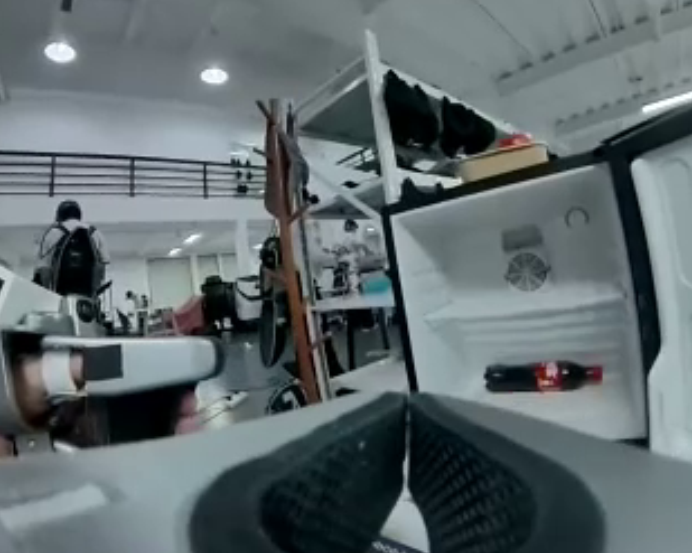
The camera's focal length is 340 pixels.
**How far is point 608,12 from where the picture was taken?
a: 11.26 m b: 3.25 m c: 1.75 m d: 6.05 m**
c

**camera-to-point 498,61 minus camera-to-point 646,216?
a: 4.44 m b: 2.35 m c: 1.25 m**
b

**Okay, point 513,54 versus point 191,222: which one's closer to the camera?
a: point 513,54 b: point 191,222**
a

**How far from the camera would you say point 666,63 is?
a: 1.28 m b: 2.25 m**
b

**If you stretched a string from point 513,54 straight to point 225,220, how long would it be?
a: 5.67 m b: 55.76 m c: 26.03 m d: 12.15 m**
a

**What distance is point 225,220 from the camera at?
a: 3.79 m b: 6.47 m**
b

**How far do you reckon point 498,61 is from point 646,216?
a: 6.32 m b: 3.29 m c: 23.25 m d: 12.12 m**
b

